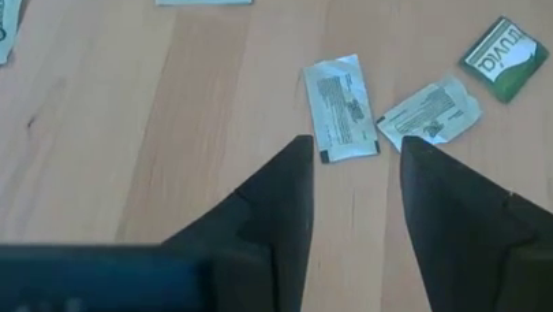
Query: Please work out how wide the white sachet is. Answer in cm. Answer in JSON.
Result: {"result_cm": 3.5}
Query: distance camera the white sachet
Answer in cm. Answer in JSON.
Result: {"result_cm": 26.6}
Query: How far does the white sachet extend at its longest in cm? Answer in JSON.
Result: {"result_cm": 6.1}
